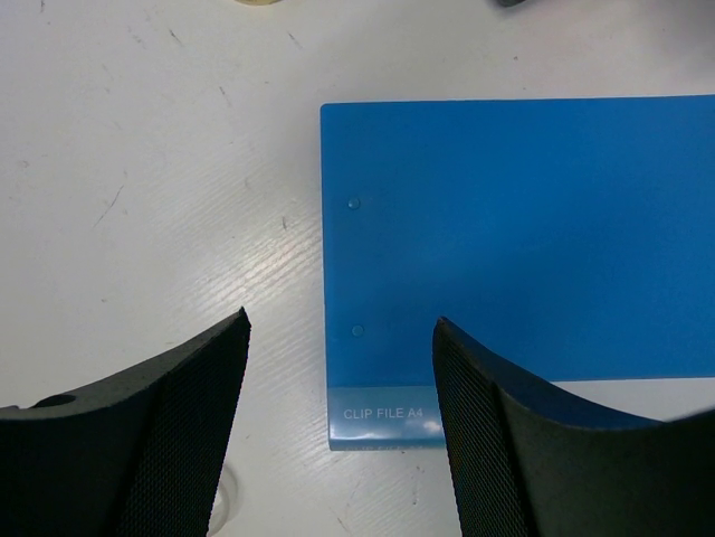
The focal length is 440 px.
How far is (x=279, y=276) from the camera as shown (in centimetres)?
31.1

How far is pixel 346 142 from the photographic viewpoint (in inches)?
12.10

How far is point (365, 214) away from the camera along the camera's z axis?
12.00 inches

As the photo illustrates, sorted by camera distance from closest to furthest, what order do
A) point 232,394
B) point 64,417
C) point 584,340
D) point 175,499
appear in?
point 64,417, point 175,499, point 232,394, point 584,340

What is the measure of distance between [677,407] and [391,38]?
0.33 metres

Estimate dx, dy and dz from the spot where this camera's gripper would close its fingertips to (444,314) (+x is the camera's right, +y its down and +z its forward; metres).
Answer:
(0.066, 0.012, 0.151)

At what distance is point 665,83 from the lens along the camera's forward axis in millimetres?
313

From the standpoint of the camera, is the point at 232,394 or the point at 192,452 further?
the point at 232,394

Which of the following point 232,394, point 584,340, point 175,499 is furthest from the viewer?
point 584,340

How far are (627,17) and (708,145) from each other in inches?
4.32

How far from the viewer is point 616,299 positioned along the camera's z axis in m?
0.30

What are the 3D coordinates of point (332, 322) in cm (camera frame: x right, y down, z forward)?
(-1.6, 3.5, 30.2)

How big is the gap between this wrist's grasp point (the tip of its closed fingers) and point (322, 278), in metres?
0.16

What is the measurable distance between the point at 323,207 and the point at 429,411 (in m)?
0.16

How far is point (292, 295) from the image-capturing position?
1.019ft

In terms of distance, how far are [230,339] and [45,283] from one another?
261 mm

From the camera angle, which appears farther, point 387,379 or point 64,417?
point 387,379

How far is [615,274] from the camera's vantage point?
0.988 feet

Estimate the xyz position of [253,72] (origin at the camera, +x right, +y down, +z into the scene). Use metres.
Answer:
(-0.074, -0.144, 0.314)

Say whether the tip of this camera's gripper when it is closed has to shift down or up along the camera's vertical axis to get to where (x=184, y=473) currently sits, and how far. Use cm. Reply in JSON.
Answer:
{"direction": "down", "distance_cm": 2.8}

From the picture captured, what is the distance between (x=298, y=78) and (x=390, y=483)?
297 mm

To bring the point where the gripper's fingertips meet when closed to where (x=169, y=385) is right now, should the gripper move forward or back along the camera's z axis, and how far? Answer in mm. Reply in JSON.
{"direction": "back", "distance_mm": 59}

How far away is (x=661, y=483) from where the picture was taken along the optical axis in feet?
0.14

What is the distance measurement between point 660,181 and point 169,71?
0.36 m

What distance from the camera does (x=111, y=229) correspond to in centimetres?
31.2

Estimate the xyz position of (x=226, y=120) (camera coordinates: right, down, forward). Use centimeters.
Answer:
(-9.3, -10.9, 31.4)

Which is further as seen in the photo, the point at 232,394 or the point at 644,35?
the point at 644,35
